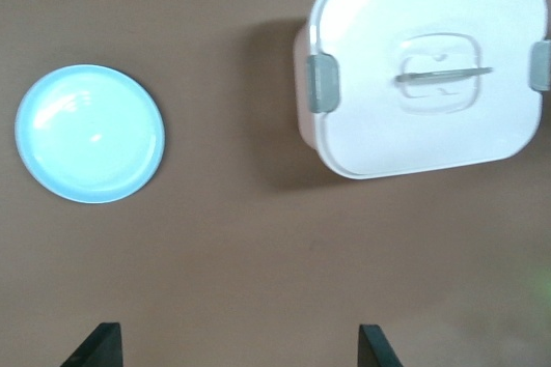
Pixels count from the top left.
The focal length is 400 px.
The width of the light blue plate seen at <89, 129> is 0.19m.
